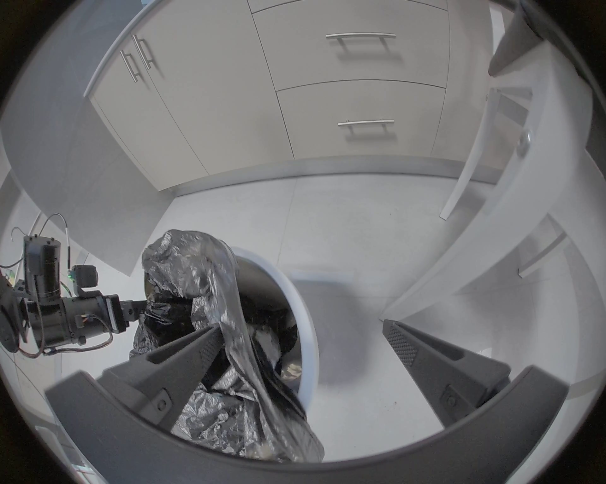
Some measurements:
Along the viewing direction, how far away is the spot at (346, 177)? Approximately 58.4 cm.
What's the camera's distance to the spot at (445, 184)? Approximately 48.1 cm.
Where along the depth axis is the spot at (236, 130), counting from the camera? Approximately 43.4 cm.
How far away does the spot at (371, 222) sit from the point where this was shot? Approximately 45.7 cm.
